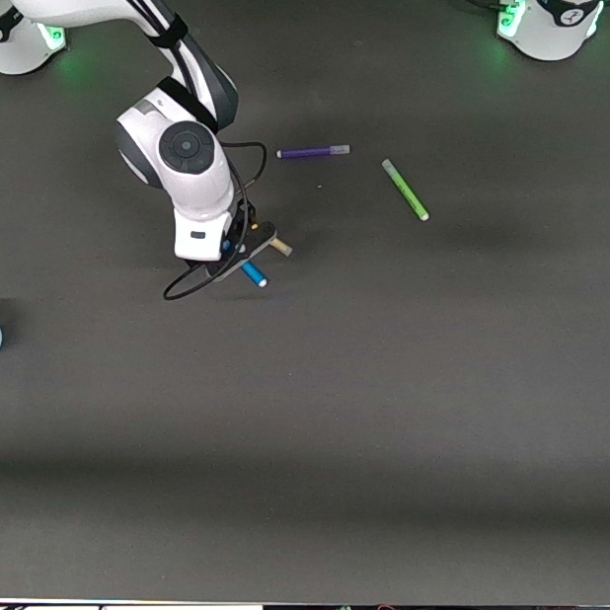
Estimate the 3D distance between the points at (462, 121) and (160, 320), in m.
0.655
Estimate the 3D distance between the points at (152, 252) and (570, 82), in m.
0.836
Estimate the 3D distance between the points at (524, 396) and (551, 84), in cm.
59.2
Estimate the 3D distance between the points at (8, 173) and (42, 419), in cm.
46.2
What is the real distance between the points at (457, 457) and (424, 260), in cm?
32.3
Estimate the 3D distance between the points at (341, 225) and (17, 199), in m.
0.588
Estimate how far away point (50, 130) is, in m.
1.220
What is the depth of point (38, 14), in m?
0.711
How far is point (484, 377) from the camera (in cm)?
102.4
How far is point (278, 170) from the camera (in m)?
1.171
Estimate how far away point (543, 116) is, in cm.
118.5
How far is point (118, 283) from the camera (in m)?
1.110
